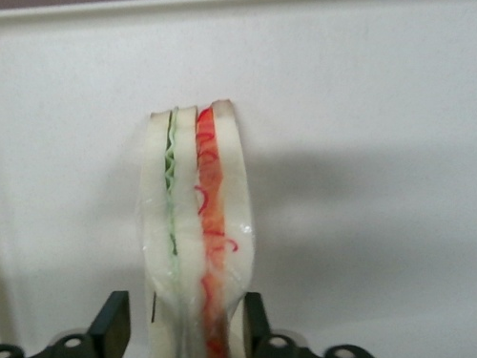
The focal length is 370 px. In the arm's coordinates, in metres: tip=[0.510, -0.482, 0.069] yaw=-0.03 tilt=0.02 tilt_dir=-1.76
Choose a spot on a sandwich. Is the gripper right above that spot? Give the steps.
Sandwich: at (194, 242)
Going straight down, the gripper lands at: (187, 308)
Offset right in the picture ~ 0.004 m
Offset up in the picture ~ 0.032 m
Picture right, in the arm's axes = (cos(yaw), sin(yaw)) = (cos(-0.03), sin(-0.03)) = (1.000, -0.030)
Picture up, in the arm's axes = (-sin(yaw), cos(yaw)) = (0.030, 1.000)
Move = offset right * picture right + offset up * picture up = 0.004 * (1.000, -0.030) + 0.032 * (0.030, 1.000) = (0.005, 0.032) m
Target = tip + move = (0.510, -0.482) + (0.005, 0.032) = (0.515, -0.450) m
Length of the move = sqrt(0.005**2 + 0.032**2) = 0.032 m
Lined up (within 0.02 m)? 0.032 >= 0.02, so no
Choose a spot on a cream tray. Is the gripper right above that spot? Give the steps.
Cream tray: at (404, 99)
Going straight down, the gripper lands at: (187, 308)
Offset right in the picture ~ 0.121 m
Offset up in the picture ~ 0.091 m
Picture right, in the arm's axes = (cos(yaw), sin(yaw)) = (cos(-0.03), sin(-0.03)) = (1.000, -0.030)
Picture up, in the arm's axes = (-sin(yaw), cos(yaw)) = (0.030, 1.000)
Move = offset right * picture right + offset up * picture up = 0.121 * (1.000, -0.030) + 0.091 * (0.030, 1.000) = (0.124, 0.087) m
Target = tip + move = (0.510, -0.482) + (0.124, 0.087) = (0.634, -0.395) m
Length of the move = sqrt(0.124**2 + 0.087**2) = 0.151 m
Lined up (within 0.02 m)? 0.151 >= 0.02, so no
